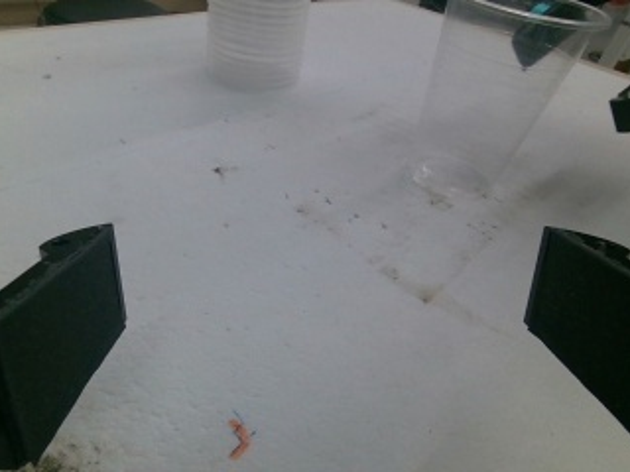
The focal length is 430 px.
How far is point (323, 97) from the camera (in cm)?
31.5
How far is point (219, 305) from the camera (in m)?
0.16
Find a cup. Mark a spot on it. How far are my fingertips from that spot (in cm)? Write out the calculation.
Where the fingertips would meet: at (322, 264), depth ≈ 11.4 cm
Cup: at (254, 26), depth ≈ 27.7 cm
Forward = object depth - fingertip depth = 27.7 - 11.4 = 16.3 cm
Right of the fingertips ≈ -3.0 cm
Down from the fingertips ≈ -14.4 cm
Total distance = √(forward² + right² + down²) = √(16.3² + (-3.0)² + (-14.4)²) = 22.0 cm
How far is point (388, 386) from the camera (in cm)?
14.2
